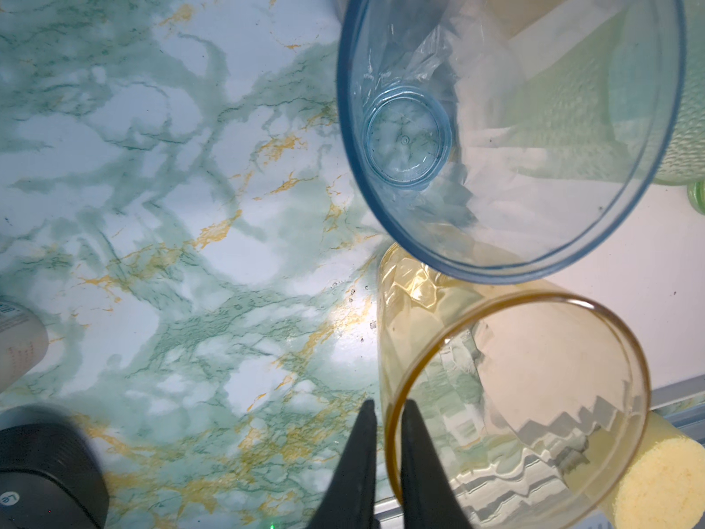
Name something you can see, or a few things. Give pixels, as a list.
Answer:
- tall amber glass (518, 402)
- pale blue glass (495, 136)

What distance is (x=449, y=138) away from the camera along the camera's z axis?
193 millimetres

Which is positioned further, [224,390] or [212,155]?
[224,390]

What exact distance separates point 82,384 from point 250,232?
152mm

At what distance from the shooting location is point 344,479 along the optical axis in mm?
67

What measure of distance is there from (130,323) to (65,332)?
0.038 meters

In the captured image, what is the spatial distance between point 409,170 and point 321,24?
0.099m

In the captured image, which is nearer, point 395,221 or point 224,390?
point 395,221

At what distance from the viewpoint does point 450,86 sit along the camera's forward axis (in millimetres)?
182

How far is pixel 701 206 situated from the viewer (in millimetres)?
199

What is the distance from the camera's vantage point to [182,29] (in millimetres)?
176

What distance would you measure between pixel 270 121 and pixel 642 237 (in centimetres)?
29.4

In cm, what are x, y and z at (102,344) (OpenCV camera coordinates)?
(-16.6, 4.9, 22.5)

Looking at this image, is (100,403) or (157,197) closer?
(157,197)

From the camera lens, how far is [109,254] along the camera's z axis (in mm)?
209

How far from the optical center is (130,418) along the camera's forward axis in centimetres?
24.0

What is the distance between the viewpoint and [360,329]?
0.751 ft

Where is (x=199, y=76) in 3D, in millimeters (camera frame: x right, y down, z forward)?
(-90, -105, 182)
